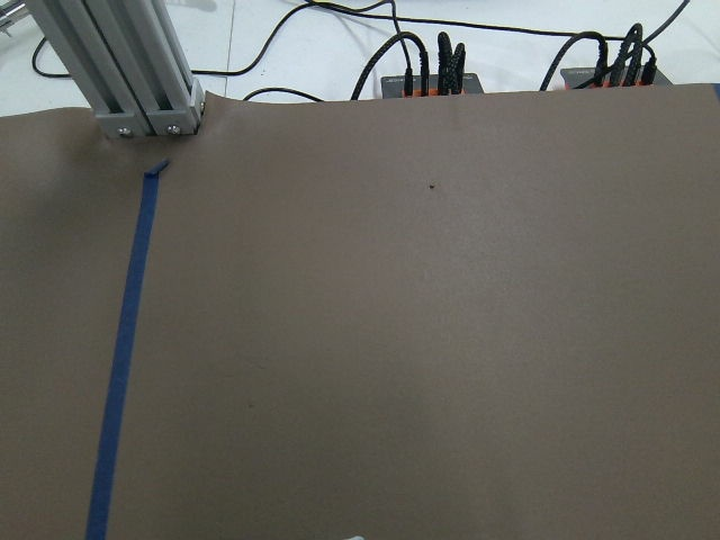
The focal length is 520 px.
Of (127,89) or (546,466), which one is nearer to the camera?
(546,466)

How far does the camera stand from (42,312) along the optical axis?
30.7cm

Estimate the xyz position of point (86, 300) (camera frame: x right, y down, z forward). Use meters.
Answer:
(-0.164, 0.019, 0.309)

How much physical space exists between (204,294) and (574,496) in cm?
22.8

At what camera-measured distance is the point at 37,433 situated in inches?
10.84

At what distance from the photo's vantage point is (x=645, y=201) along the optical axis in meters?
0.33

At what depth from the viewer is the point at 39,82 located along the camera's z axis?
1.787 ft

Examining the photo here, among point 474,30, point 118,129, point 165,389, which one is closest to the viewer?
point 165,389

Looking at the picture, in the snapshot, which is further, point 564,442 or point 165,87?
point 165,87

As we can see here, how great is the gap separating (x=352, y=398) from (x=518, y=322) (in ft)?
0.34

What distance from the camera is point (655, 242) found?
321 mm

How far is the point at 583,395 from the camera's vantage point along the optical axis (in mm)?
280

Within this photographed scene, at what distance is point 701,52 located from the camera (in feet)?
1.75

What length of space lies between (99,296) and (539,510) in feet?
0.89

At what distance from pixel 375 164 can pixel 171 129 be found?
13.9 centimetres

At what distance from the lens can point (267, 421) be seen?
0.28 m

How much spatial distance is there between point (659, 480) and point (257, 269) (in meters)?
0.24

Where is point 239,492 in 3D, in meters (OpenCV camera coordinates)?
(-0.061, 0.112, 0.261)

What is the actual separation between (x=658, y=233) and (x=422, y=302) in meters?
0.16

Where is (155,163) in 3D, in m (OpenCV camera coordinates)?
(-0.140, -0.071, 0.353)

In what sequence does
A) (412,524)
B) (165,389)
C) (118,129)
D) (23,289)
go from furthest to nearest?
(118,129) > (23,289) > (165,389) > (412,524)

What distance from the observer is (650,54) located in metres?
0.46

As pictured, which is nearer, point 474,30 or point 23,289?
point 23,289
